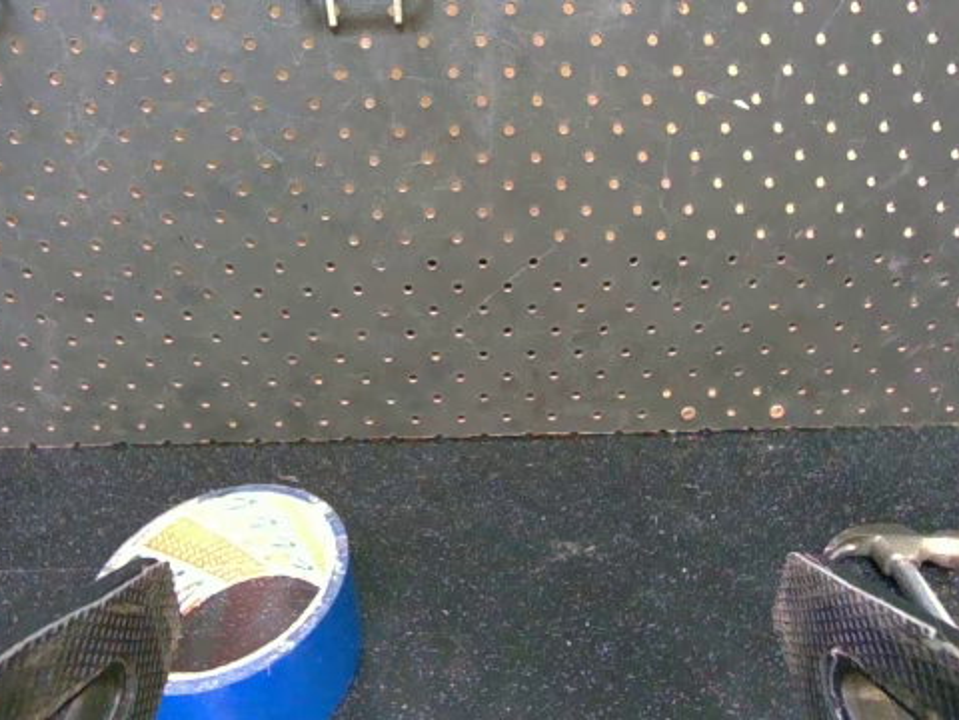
How far in the gripper's pointing direction does the tape roll at x=232, y=589 lie beyond the fingertips?

Roughly 0.130 meters

need to line up on the tape roll at x=232, y=589, how much each way

Left: 0.110 meters, down: 0.147 meters

